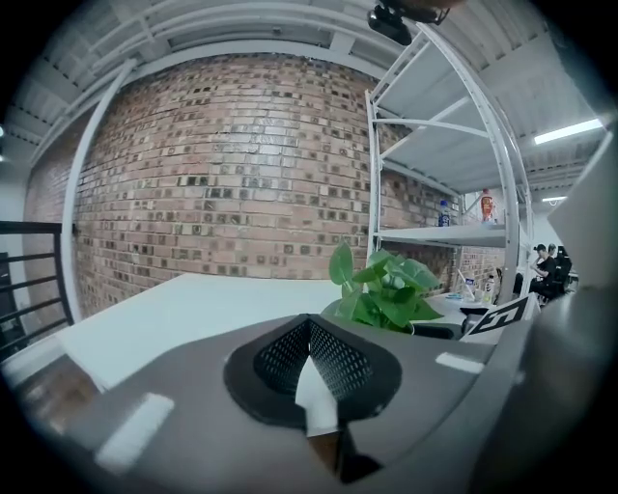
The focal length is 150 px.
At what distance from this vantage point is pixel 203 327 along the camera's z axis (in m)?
0.260

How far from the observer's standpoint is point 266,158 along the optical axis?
0.611m

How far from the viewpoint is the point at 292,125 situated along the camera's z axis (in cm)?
62.1

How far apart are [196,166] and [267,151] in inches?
14.03

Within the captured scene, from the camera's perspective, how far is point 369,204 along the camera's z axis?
0.719 meters

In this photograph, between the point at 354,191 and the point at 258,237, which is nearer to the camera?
the point at 258,237

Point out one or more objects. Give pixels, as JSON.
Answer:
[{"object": "plant", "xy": [381, 290]}]

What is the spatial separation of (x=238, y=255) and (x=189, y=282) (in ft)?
0.767

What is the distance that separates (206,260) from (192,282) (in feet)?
0.430

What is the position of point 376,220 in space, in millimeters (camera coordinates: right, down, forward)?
(327, -122, 667)

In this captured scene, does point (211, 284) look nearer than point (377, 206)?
Yes

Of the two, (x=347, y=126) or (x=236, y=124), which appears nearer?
(x=236, y=124)

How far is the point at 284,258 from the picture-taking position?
25.61 inches

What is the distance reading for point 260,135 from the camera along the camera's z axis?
0.595m

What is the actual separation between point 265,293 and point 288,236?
0.272m

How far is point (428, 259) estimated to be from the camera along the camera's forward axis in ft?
2.738

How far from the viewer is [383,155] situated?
64.1 cm

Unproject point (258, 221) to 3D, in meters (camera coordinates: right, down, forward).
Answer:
(-0.224, -0.106, 0.620)
